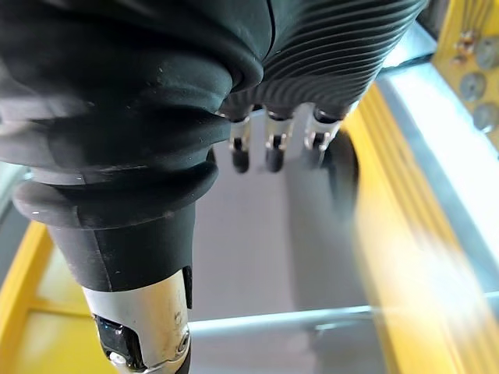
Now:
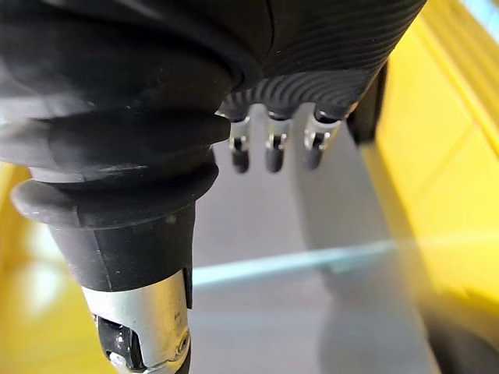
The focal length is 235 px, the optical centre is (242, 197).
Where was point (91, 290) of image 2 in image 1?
on the gripper
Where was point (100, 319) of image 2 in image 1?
on the gripper
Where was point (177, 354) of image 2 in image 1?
on the gripper
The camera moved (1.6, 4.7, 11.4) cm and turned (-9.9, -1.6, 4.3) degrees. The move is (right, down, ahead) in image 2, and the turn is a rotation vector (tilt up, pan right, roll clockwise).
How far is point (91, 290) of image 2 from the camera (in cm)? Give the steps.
Match in image 1: it moves with the camera, so can't triangulate
Estimated depth ≈ 7.1 cm
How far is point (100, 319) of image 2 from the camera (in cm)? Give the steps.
Match in image 1: it moves with the camera, so can't triangulate
Estimated depth ≈ 7.7 cm
